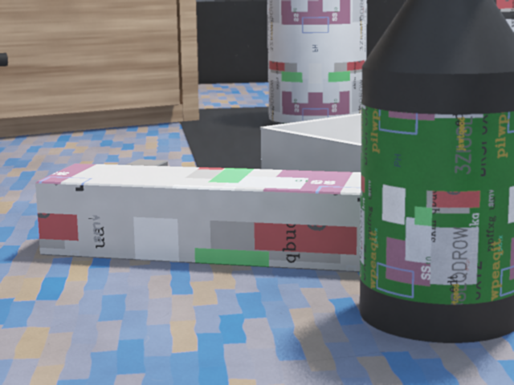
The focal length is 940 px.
- What is the distance between the camera and pixel column 355, row 222, in cm? Tell me briefly.
- Depth: 41.8 centimetres.
- What is the distance between the camera and the box located at column 202, row 216, in cm? Tell me briefly.
- Depth: 43.4 centimetres.
- What is the distance between the camera and pixel column 77, row 14, in cm? Tell me briefly.
- Depth: 79.8 centimetres.
